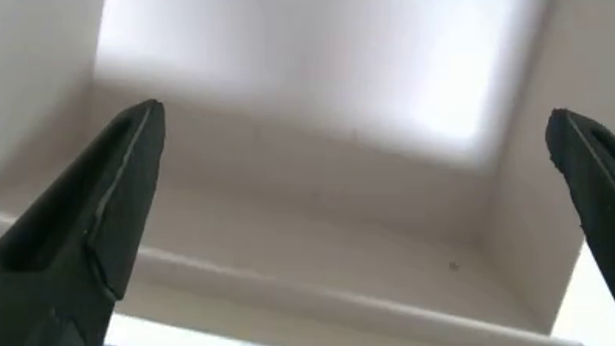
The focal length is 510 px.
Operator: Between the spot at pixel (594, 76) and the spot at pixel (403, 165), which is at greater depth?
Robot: The spot at pixel (403, 165).
